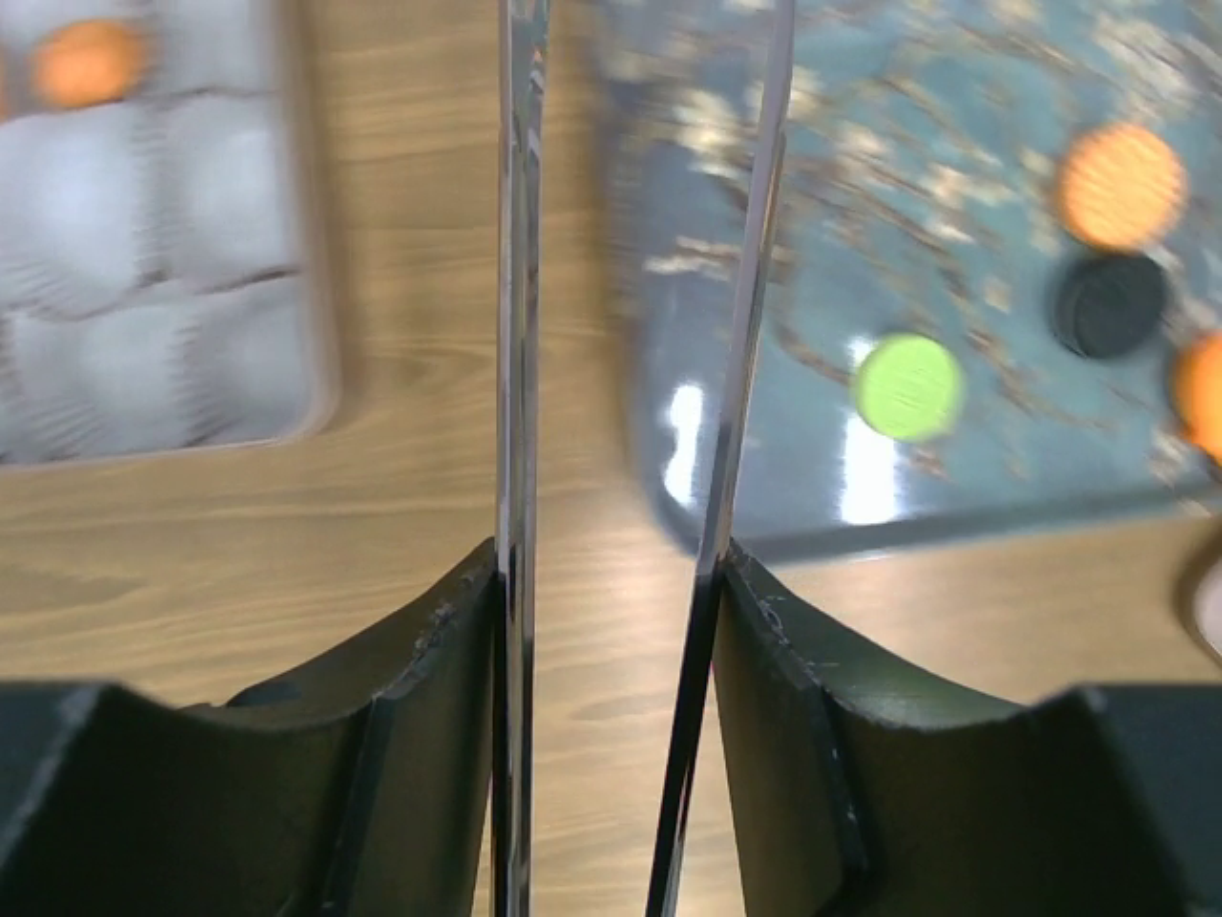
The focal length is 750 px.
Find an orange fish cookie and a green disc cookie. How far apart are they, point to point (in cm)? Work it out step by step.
Orange fish cookie: pixel (1121, 190), depth ≈ 30.3 cm
Green disc cookie: pixel (909, 381), depth ≈ 31.3 cm
Difference in the image plane ≈ 11.4 cm
Depth difference = 31.3 - 30.3 = 1.0 cm
Straight-line distance = sqrt(difference in the image plane^2 + depth difference^2) = sqrt(11.4^2 + 1.0^2) = 11.4 cm
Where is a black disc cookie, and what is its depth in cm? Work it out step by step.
Location: (1114, 297)
Edges: (1054, 306), (1165, 306)
Size in pixels = 1165 - 1054 = 111 px
Real size ≈ 4.8 cm
Distance = focal length * real size / size in pixels = 750 * 4.8 / 111 = 32.4 cm
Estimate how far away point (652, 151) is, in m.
0.304
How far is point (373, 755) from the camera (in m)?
0.066
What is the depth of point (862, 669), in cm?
8.2
